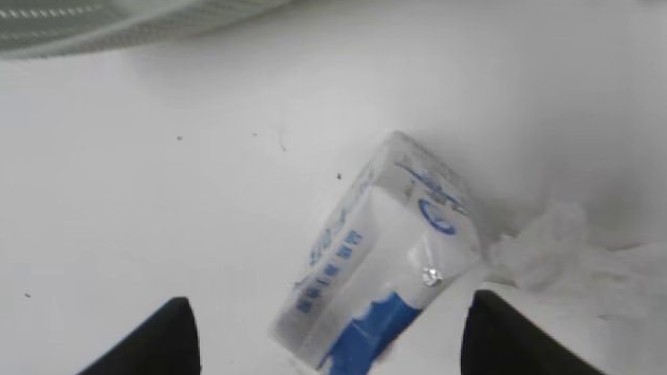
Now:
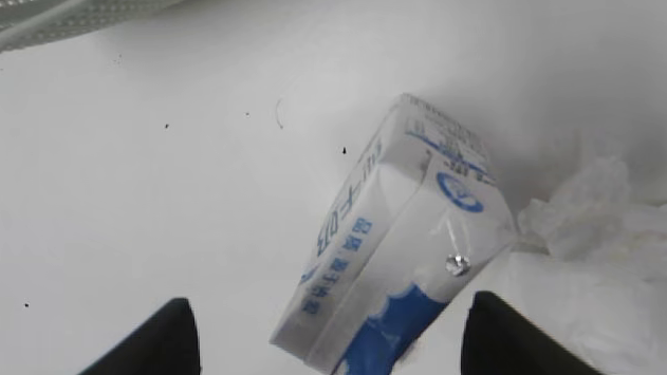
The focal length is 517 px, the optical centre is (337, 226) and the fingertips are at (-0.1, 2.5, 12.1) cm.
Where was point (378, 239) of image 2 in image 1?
[366, 250]
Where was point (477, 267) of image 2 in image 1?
[447, 281]
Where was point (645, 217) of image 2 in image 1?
[601, 259]
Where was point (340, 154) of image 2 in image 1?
[335, 179]
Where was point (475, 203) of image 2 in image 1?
[448, 227]
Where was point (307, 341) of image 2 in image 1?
[298, 337]
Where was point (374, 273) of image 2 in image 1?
[361, 279]
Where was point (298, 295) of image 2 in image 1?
[293, 296]
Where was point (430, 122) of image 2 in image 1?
[417, 157]
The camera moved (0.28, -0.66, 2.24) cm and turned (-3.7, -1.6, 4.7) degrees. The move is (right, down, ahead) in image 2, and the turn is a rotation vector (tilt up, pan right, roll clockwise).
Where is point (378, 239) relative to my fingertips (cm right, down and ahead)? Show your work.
Same point in image 1: (366, 250)
Lens distortion: small
With the camera's turn undone = (366, 250) rotated by (3.7, 1.6, -4.7) degrees = (381, 214)
Disparity in y = 214 - 239 = -25 px
Pixels from centre = 214 - 226 = -12 px
Depth = (focal length × move down - pixels from centre × move ahead) / disparity = (517 × (-0.66) - (-12) × 2.24) / (-25) = (-341.22 - (-26.88)) / (-25) = -314.34 / (-25) = 12.6 cm
Right of the camera = (x - centre x) × depth / focal length = (378 - 337) × 12.6 / 517 = 1.0 cm
Down from the camera = (y - centre y) × depth / focal length = (239 - 226) × 12.6 / 517 = 0.3 cm
From the fingertips = (right, down, depth) - fingertips = (1.0, 0.3, 12.6) - (-0.1, 2.5, 12.1) = (1.1, -2.2, 0.5) cm
Between the fingers? no
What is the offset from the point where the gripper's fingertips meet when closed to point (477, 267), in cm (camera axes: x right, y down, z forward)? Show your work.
Same point in image 1: (447, 281)
Lens distortion: small
With the camera's turn undone = (447, 281) rotated by (3.7, 1.6, -4.7) degrees = (464, 238)
Disparity in y = 238 - 267 = -29 px
Pixels from centre = 238 - 226 = 12 px
Depth = (focal length × move down - pixels from centre × move ahead) / disparity = (517 × (-0.66) - 12 × 2.24) / (-29) = (-341.22 - 26.88) / (-29) = -368.1 / (-29) = 12.7 cm
Right of the camera = (x - centre x) × depth / focal length = (477 - 337) × 12.7 / 517 = 3.4 cm
Down from the camera = (y - centre y) × depth / focal length = (267 - 226) × 12.7 / 517 = 1.0 cm
From the fingertips = (right, down, depth) - fingertips = (3.4, 1.0, 12.7) - (-0.1, 2.5, 12.1) = (3.5, -1.5, 0.6) cm
Between the fingers? maybe
